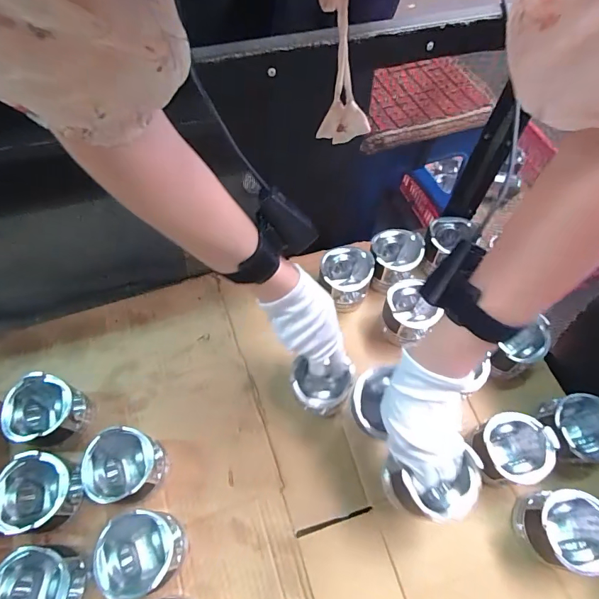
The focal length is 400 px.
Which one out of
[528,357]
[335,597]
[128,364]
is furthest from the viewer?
[128,364]

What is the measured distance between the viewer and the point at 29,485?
482 millimetres

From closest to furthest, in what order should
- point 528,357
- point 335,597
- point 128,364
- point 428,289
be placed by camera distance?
point 428,289 → point 335,597 → point 528,357 → point 128,364

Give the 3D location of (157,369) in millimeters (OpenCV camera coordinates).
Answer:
(-214, 107, 606)

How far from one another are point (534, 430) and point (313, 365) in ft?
0.95

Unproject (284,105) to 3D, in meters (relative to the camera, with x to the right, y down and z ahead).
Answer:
(-0.019, -0.258, 0.530)

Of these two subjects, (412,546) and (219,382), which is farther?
(219,382)

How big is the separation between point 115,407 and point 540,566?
0.59 meters

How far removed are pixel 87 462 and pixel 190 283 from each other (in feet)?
1.00

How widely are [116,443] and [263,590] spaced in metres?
0.25

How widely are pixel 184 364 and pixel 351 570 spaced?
0.36 m

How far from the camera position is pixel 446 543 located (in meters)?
0.48

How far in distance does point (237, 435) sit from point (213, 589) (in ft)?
0.58

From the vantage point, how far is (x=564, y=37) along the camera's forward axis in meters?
0.19

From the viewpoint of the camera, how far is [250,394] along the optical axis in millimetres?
588

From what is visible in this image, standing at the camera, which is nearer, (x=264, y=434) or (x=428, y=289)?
(x=428, y=289)

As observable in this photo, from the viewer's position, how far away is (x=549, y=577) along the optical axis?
1.529 ft

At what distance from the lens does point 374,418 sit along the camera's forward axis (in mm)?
464

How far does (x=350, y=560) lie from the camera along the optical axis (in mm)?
485

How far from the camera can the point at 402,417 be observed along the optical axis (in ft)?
1.24

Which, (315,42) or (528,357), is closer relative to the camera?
(315,42)

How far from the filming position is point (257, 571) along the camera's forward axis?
478 mm

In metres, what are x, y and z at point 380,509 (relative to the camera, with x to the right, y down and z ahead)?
(0.106, 0.274, 0.512)
